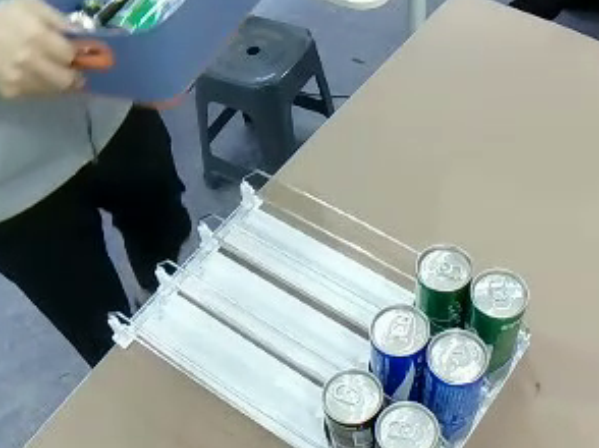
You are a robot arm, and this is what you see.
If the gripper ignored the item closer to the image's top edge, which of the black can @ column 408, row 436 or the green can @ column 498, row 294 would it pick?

the black can

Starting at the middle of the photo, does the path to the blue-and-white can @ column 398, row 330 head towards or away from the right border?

towards

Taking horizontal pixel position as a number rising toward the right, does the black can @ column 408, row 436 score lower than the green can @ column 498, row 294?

yes

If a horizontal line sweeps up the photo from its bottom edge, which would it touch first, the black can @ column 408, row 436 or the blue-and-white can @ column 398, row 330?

the black can

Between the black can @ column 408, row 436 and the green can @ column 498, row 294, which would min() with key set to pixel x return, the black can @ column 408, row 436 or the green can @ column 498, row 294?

the black can

